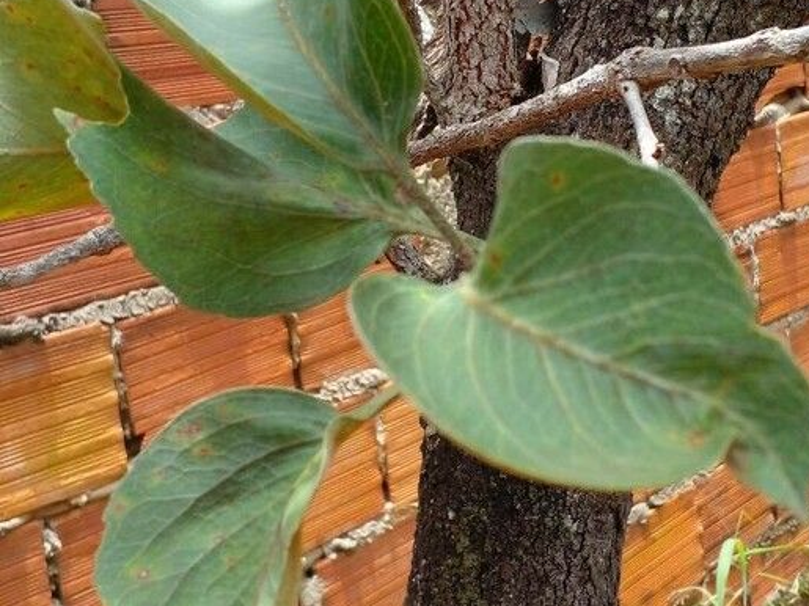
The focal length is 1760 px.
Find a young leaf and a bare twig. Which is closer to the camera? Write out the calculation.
Young leaf: pixel (597, 336), depth ≈ 52.0 cm
Bare twig: pixel (641, 124), depth ≈ 71.6 cm
Compare the depths: 52.0 < 71.6
Closer to the camera: young leaf
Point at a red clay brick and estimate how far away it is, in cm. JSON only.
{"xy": [197, 360], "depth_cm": 175.3}
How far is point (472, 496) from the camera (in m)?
1.102
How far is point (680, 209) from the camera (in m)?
0.512
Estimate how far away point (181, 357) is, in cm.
173.7
